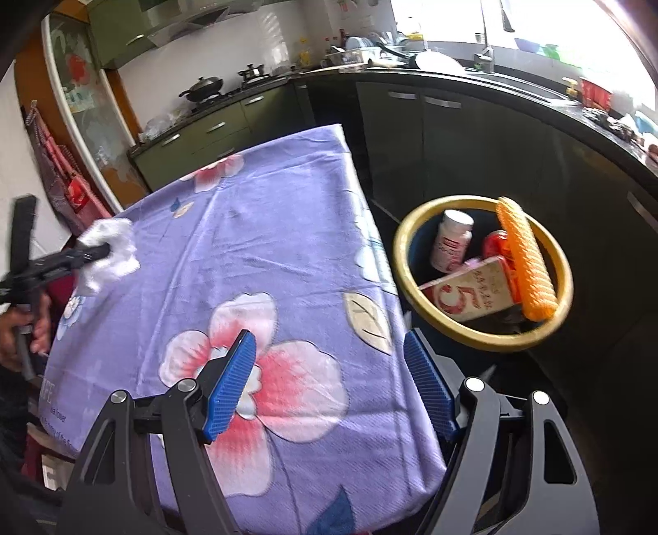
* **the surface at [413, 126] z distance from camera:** 29.3 inches
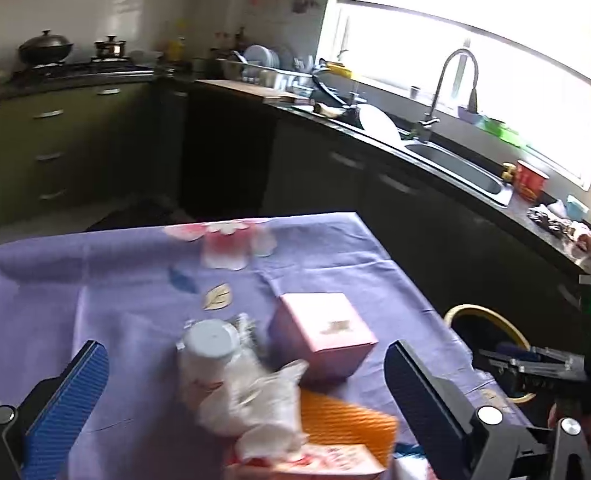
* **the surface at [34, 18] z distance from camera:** 46.5 inches
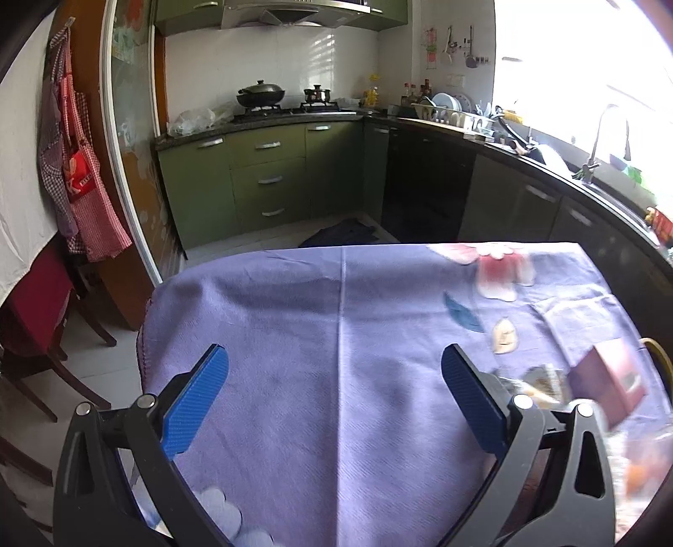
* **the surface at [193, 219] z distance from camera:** 55.9 inches
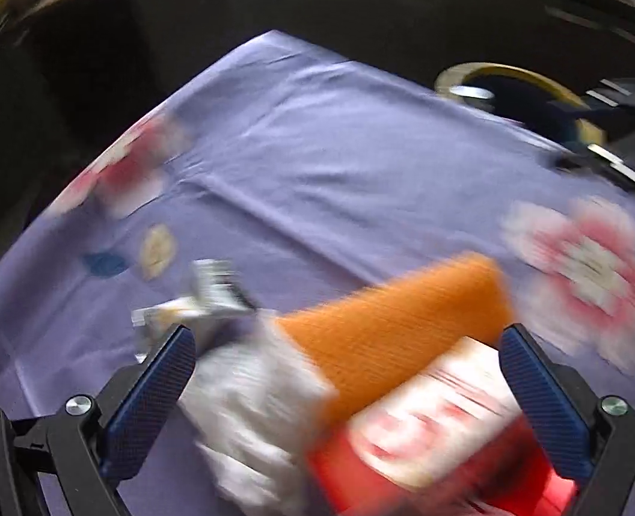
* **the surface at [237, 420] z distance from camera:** 7.0 inches
